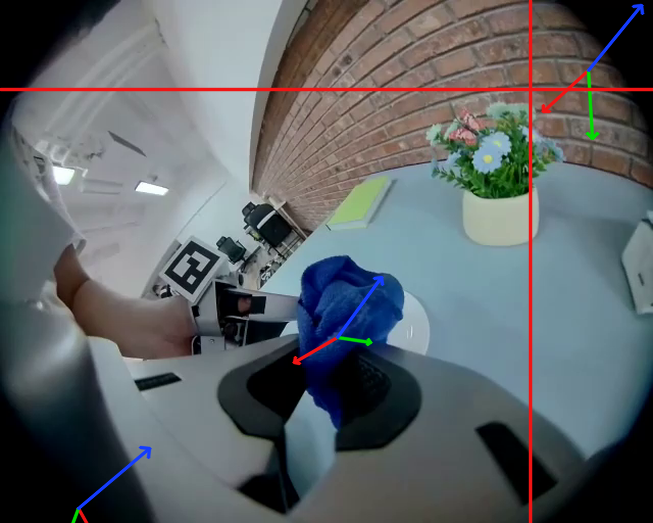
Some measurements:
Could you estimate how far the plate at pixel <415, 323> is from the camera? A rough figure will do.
7 in
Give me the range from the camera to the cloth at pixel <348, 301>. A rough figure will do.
3 in
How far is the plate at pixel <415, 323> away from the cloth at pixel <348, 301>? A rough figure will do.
6 in
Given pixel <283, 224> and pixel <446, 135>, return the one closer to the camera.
Pixel <446, 135>
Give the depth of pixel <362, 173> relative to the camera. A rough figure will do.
29 in
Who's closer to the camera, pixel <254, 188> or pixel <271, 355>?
Pixel <271, 355>
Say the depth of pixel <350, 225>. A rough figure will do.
18 in
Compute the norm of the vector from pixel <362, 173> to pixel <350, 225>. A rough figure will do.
18 in
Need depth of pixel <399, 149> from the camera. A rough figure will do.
19 in
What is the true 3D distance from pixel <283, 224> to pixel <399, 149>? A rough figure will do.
82 in
